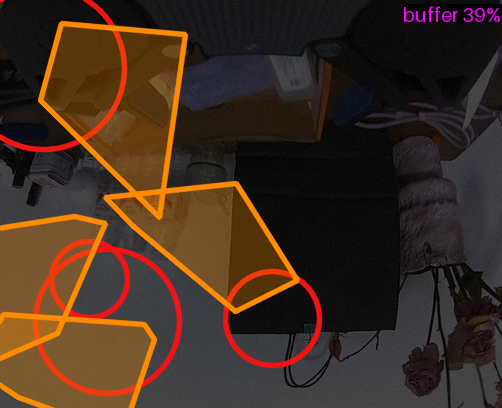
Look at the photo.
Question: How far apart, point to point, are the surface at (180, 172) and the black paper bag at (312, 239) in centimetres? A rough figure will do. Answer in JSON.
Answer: {"estimate_cm": 28}

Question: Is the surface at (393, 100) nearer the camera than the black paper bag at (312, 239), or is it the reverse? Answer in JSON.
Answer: {"estimate": "surface at (393, 100)"}

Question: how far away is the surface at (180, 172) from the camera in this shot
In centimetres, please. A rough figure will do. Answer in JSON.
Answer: {"estimate_cm": 48}

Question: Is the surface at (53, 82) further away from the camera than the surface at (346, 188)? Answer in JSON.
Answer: {"estimate": false}

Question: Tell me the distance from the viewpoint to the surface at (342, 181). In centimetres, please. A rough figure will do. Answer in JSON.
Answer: {"estimate_cm": 38}

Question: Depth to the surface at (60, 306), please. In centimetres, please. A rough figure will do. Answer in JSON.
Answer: {"estimate_cm": 45}

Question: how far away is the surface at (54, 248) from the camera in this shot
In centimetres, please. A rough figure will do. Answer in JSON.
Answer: {"estimate_cm": 49}

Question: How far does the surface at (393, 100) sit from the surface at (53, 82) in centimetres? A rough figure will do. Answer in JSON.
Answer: {"estimate_cm": 12}

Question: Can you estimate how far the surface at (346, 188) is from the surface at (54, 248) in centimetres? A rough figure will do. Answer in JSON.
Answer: {"estimate_cm": 64}

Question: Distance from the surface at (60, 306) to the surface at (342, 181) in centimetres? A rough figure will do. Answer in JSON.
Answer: {"estimate_cm": 63}

